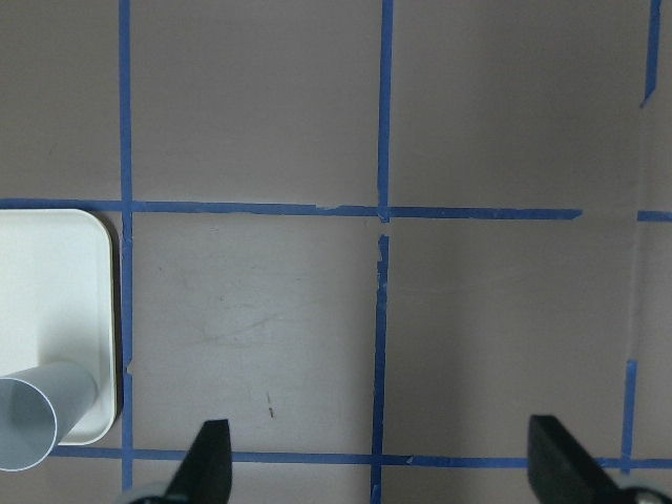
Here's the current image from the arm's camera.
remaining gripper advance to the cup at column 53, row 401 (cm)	22
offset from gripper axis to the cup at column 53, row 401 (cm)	24 to the left; 9 down
